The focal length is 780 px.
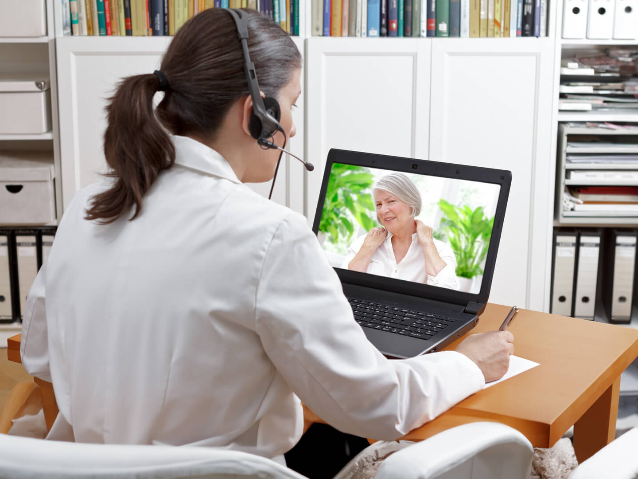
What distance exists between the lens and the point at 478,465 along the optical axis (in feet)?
2.75

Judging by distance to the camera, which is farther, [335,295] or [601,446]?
[601,446]

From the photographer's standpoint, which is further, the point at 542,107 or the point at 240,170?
the point at 542,107

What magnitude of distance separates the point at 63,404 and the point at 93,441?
6 cm

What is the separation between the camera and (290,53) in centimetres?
107

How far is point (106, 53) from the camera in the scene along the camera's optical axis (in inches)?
98.9

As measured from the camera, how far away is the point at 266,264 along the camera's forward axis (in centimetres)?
88

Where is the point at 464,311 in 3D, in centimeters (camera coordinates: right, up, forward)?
(26, -13, 138)

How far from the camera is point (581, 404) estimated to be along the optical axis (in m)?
1.09

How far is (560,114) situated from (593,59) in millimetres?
229

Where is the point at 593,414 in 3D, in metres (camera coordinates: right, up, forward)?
(0.50, -0.32, 1.43)

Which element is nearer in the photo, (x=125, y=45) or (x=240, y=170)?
(x=240, y=170)

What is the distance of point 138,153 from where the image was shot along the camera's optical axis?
959 mm

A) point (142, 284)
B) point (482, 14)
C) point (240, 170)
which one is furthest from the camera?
point (482, 14)

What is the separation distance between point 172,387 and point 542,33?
201 cm

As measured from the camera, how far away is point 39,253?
8.93ft

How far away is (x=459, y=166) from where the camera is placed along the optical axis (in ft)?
4.74

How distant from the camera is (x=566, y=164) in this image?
2.49 m

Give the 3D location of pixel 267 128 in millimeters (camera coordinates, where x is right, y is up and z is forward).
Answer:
(-68, 146, 1023)

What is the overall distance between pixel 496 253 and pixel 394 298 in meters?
0.20

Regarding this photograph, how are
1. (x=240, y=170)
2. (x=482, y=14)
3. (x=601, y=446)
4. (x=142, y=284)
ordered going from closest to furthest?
(x=142, y=284), (x=240, y=170), (x=601, y=446), (x=482, y=14)

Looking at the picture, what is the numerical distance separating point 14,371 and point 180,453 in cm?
225

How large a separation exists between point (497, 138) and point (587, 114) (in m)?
0.29
